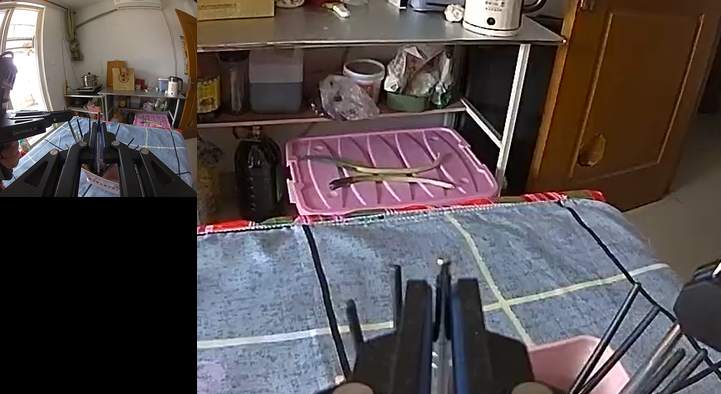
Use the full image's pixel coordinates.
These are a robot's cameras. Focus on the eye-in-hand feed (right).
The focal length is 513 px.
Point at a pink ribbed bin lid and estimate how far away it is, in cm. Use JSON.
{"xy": [420, 150], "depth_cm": 148.4}
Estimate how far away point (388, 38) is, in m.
1.15
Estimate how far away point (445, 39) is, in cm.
118.0
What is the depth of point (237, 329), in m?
0.41
